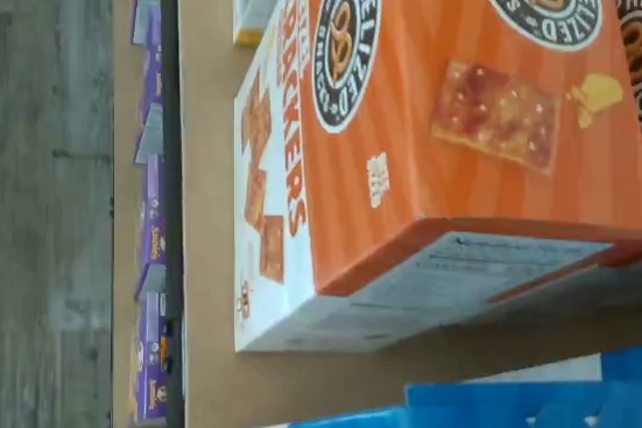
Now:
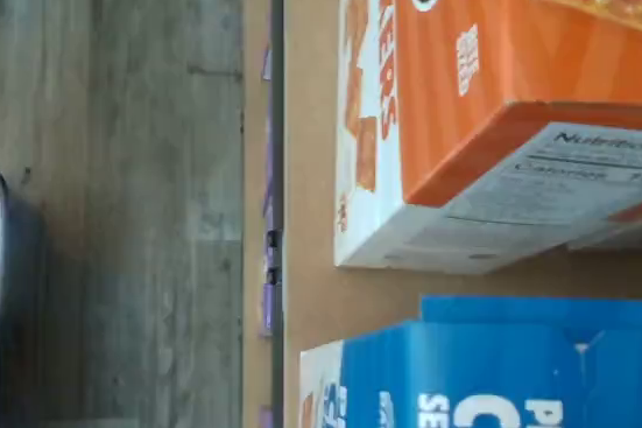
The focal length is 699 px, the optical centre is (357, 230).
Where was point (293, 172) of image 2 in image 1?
[193, 262]
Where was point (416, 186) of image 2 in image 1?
[330, 279]
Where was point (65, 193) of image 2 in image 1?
out of view
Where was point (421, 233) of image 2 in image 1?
[326, 319]
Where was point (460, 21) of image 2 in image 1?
[370, 147]
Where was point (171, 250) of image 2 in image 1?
[33, 341]
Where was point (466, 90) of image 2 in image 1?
[378, 203]
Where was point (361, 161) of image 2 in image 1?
[267, 254]
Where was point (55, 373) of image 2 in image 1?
out of view
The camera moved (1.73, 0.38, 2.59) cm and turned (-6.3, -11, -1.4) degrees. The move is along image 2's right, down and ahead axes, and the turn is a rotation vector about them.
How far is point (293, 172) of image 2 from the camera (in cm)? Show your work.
Match in image 1: (193, 262)
Lens distortion: small
Without the rotation = (193, 262) rotated by (6.3, 11, 1.4) degrees = (330, 183)
Disparity in x = 330 - 293 = 37 px
Pixels from centre = 330 - 357 = -27 px
Depth = (focal length * move right - pixels from centre * move ahead) / disparity = (699 * 1.73 - (-27) * 2.59) / 37 = (1209.27 - (-69.93)) / 37 = 1279.2 / 37 = 34.6 cm
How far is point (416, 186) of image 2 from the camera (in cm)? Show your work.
Match in image 1: (330, 279)
Lens distortion: small
Without the rotation = (330, 279) rotated by (6.3, 11, 1.4) degrees = (465, 203)
Disparity in x = 465 - 416 = 49 px
Pixels from centre = 465 - 357 = 108 px
Depth = (focal length * move right - pixels from centre * move ahead) / disparity = (699 * 1.73 - 108 * 2.59) / 49 = (1209.27 - 279.72) / 49 = 929.55 / 49 = 19.0 cm
